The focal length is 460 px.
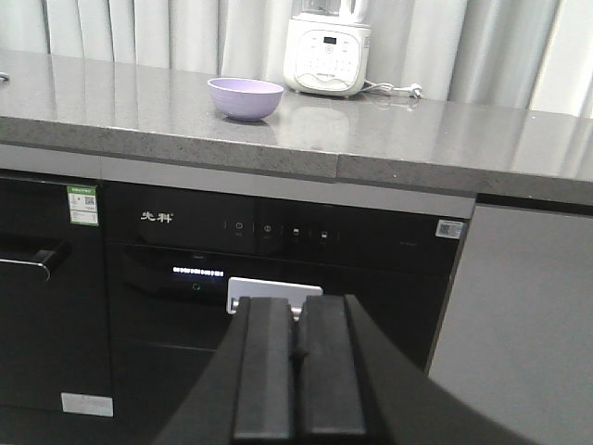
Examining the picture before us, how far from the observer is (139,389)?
0.909 metres

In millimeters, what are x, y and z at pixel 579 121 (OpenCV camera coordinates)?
(735, -223, 1199)

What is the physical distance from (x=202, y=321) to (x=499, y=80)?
104.4 centimetres

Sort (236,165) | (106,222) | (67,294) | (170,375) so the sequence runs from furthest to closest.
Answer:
(170,375) → (67,294) → (106,222) → (236,165)

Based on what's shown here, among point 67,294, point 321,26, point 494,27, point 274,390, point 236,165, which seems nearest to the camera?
point 274,390

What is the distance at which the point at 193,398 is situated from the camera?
78 mm

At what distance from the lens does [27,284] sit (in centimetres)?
81.0

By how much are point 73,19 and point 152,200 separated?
795 millimetres

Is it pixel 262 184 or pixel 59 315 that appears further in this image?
pixel 59 315

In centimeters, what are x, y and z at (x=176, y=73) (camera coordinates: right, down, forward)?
(-31.7, -35.8, 122.7)

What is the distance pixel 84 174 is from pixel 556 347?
2.865 ft

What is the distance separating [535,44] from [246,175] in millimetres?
969

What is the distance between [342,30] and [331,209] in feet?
1.694

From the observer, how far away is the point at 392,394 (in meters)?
0.075

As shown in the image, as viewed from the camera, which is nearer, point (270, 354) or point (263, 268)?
point (270, 354)

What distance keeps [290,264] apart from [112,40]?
88.4 cm

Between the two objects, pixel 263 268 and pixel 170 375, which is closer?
pixel 263 268

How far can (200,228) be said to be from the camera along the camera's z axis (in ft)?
2.527

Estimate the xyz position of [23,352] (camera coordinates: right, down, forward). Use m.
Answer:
(-0.512, 0.273, 0.872)

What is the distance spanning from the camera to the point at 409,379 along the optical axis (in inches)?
3.16

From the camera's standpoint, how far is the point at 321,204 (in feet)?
2.461

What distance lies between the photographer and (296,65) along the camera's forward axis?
1092 millimetres

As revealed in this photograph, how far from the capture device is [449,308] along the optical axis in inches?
32.28
